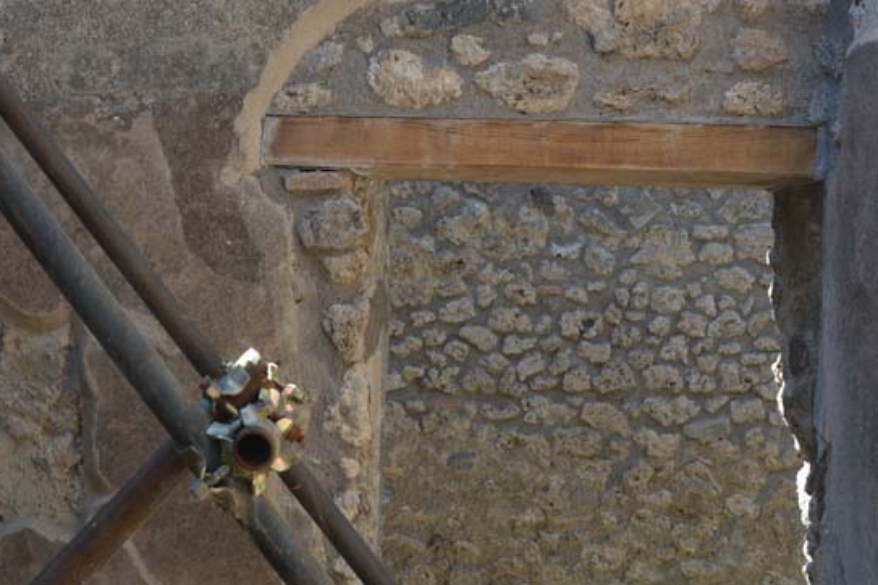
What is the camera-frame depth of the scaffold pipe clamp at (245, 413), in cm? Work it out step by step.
Edges: (252, 348), (253, 495)
Actual size parallel to the image plane ≈ 18.2 cm
Apparent size = √((253 − 252)² + (495 − 348)²) = 147 px
Focal length ≈ 1500 px
Distance = focal length × actual size / apparent size = 1500 × 18.2 / 147 = 185.7 cm
